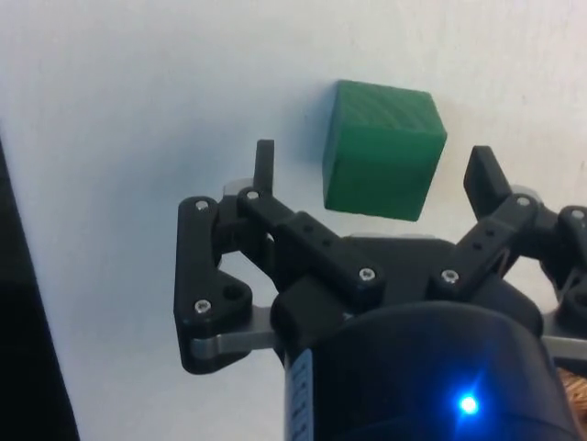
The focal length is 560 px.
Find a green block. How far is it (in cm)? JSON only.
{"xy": [386, 141], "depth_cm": 25.6}
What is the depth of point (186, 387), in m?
0.439
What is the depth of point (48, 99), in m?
0.299
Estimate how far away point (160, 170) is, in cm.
32.3
